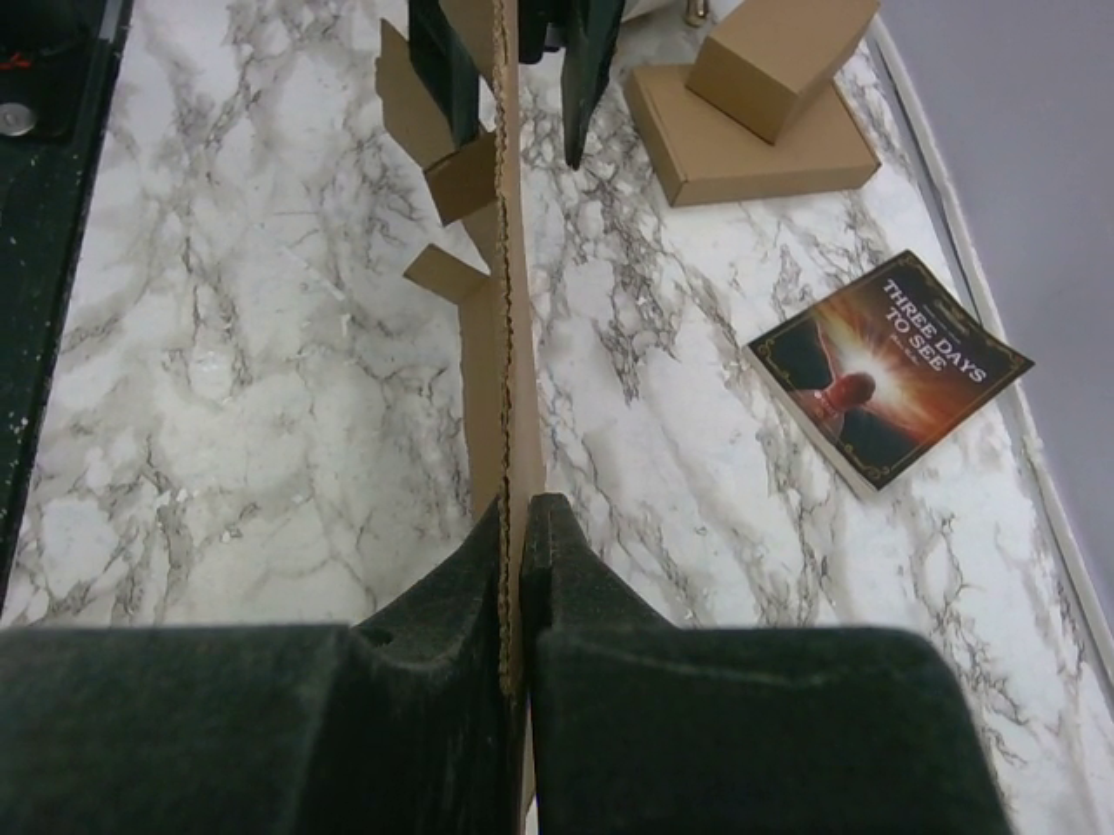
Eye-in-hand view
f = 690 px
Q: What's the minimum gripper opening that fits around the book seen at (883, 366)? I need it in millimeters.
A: around 141 mm
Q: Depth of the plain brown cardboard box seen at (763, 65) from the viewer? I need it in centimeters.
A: around 54.9 cm
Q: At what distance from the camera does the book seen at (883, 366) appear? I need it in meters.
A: around 0.546 m
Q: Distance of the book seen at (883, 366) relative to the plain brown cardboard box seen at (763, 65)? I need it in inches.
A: around 10.3 in
